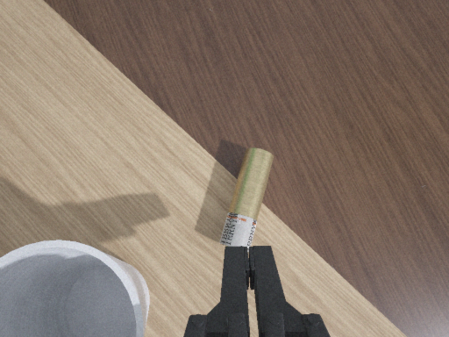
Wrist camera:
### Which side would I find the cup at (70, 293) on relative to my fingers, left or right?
Left, I think.

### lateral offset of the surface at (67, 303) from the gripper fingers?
Close to 114 mm left.

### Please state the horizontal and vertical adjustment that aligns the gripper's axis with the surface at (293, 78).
44 mm right and 63 mm up in the gripper's own frame.

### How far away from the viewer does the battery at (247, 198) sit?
It's about 204 mm away.

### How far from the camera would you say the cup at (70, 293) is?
Close to 199 mm.

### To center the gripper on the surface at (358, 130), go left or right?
Right, I think.

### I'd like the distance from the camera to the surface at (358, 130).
The depth is 245 mm.

